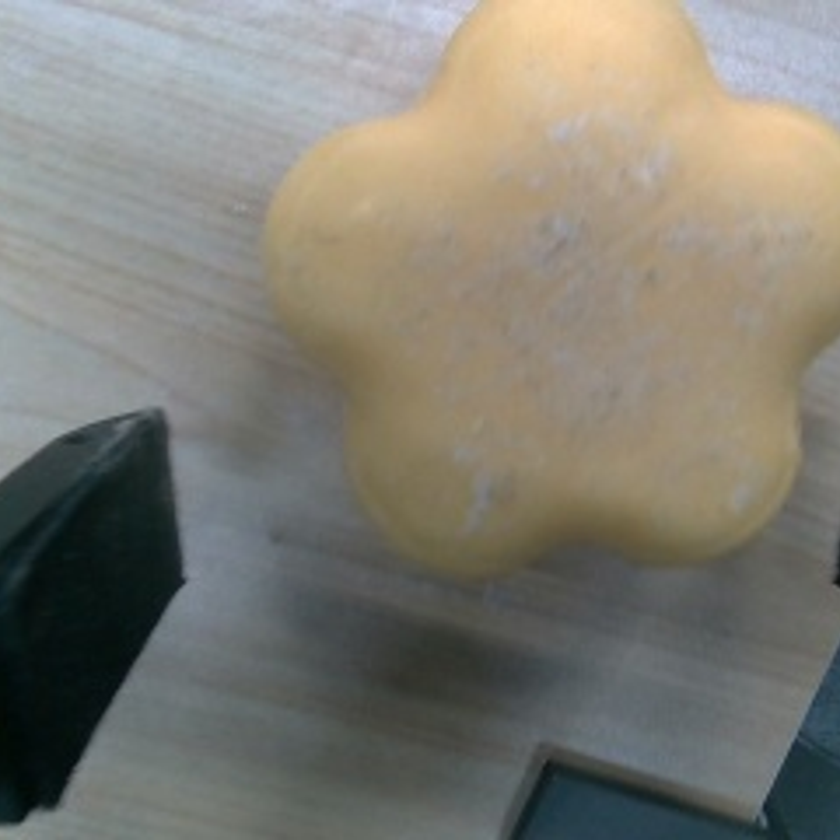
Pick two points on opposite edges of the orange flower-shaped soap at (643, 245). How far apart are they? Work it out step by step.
Actual size ≈ 5.3 cm
Endpoints: (358, 494), (799, 109)
Size in pixels = √((799 − 358)² + (494 − 109)²) = 585 px
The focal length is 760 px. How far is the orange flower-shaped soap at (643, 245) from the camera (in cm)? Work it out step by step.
Depth = focal length × actual size ÷ size in pixels = 760 × 5.3 ÷ 585 = 6.9 cm
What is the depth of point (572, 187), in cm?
6.4
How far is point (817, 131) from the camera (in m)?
0.066
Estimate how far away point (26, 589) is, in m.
0.061
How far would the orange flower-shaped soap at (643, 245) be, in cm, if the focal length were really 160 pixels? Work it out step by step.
Depth = focal length × actual size ÷ size in pixels = 160 × 5.3 ÷ 585 = 1.4 cm
